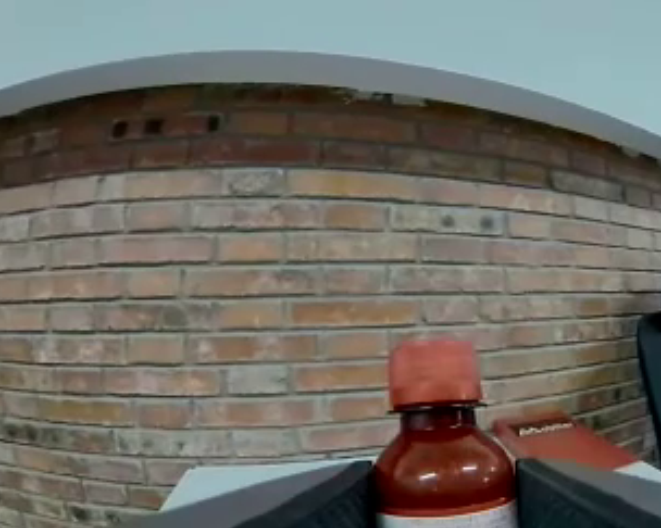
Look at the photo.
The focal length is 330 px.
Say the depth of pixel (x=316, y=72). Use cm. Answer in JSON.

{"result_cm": 52.2}

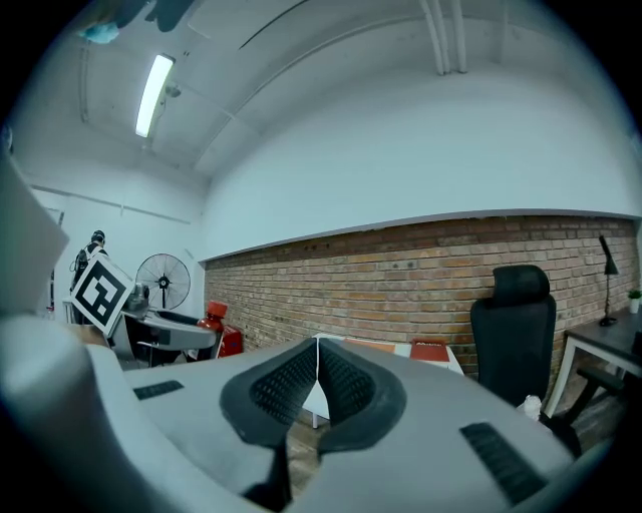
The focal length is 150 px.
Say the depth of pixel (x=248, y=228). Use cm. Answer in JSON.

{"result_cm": 137.1}

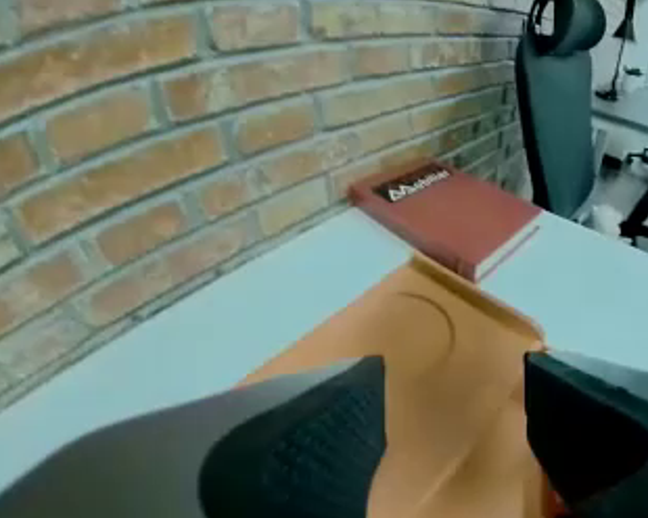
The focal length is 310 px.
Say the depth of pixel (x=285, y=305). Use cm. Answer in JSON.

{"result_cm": 38.1}

